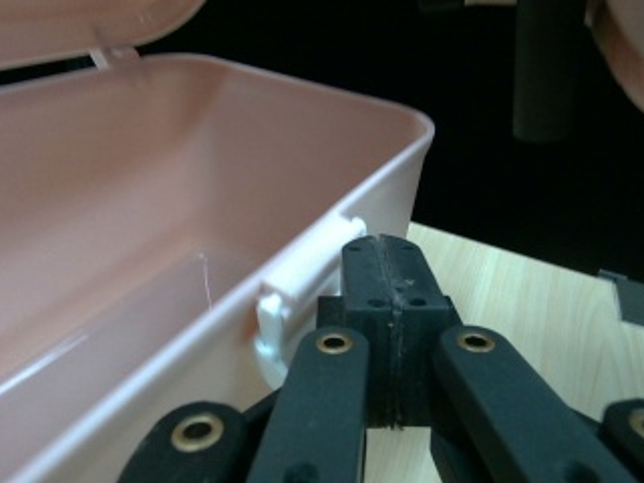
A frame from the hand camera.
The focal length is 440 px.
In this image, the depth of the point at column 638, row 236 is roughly 70.3 centimeters.
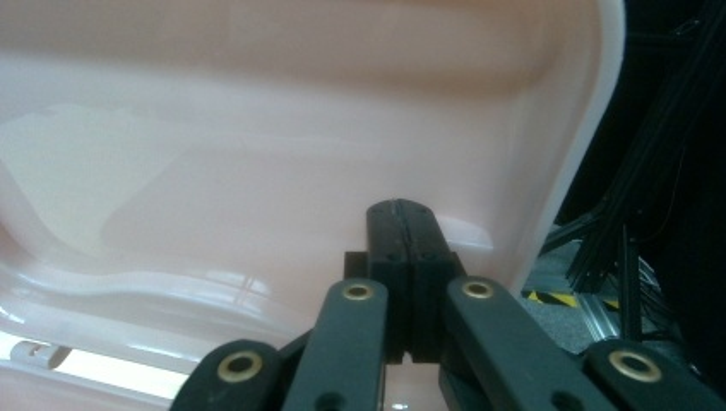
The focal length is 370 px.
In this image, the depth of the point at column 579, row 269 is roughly 117.3 centimeters.
